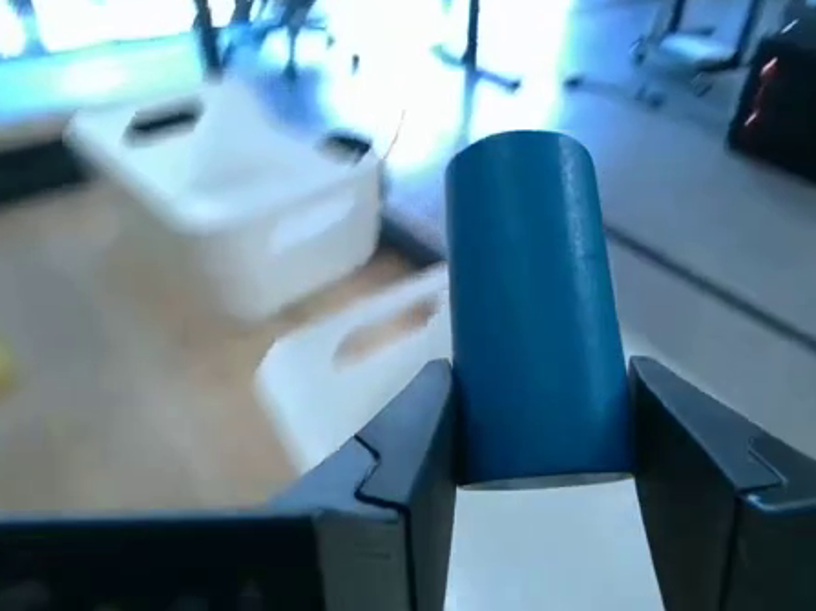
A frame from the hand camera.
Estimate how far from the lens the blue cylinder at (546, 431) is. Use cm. 8.9
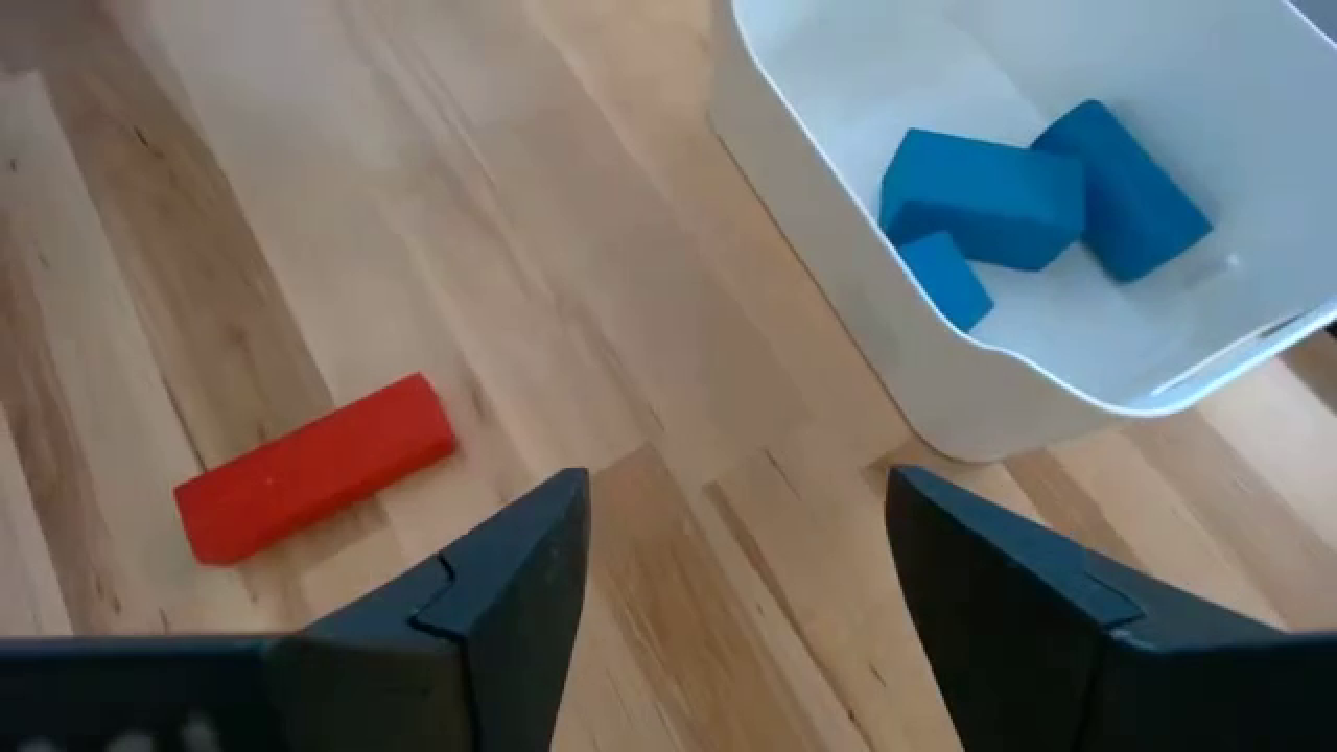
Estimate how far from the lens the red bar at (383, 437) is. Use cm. 20.6
